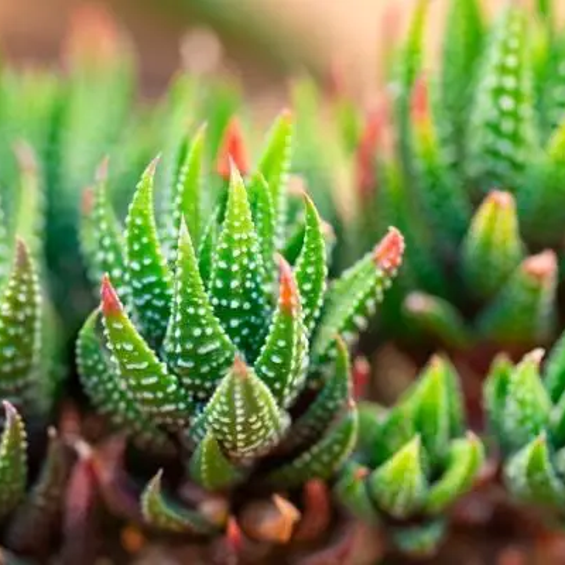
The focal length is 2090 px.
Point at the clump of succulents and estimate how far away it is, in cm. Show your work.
Location: (225, 346)
Opposite edges: (199, 130), (242, 550)
Apparent size = √((242 − 199)² + (550 − 130)²) = 422 px
Real size ≈ 7.7 cm
Distance = focal length × real size / apparent size = 2090 × 7.7 / 422 = 38.1 cm
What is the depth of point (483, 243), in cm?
42.3
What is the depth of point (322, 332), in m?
0.39
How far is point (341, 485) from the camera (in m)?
0.40
